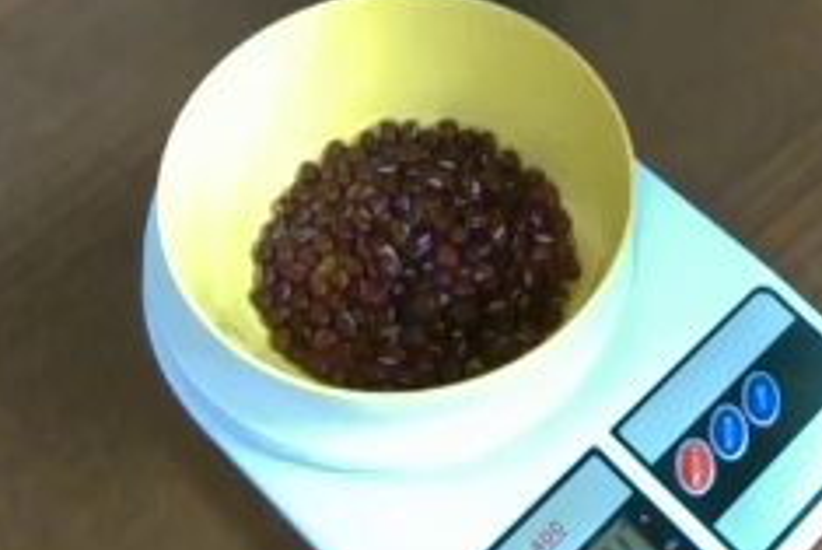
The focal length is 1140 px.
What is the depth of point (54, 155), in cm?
38.6
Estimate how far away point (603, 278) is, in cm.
28.8
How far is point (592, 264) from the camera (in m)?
0.31
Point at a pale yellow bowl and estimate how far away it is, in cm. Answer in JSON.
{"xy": [390, 204], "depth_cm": 32.1}
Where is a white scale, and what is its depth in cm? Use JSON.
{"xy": [659, 537], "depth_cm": 31.4}
